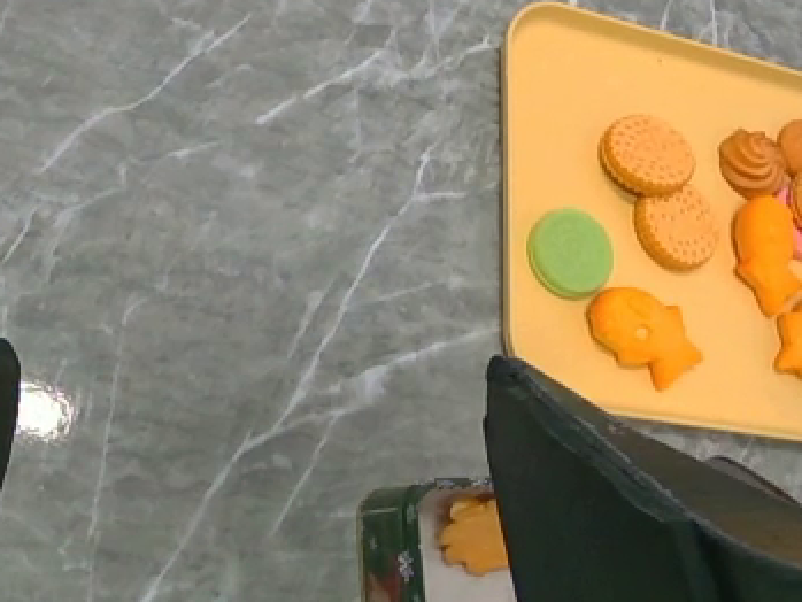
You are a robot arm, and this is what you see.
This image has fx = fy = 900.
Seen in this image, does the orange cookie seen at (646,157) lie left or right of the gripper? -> right
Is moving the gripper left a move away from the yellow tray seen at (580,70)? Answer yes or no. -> yes
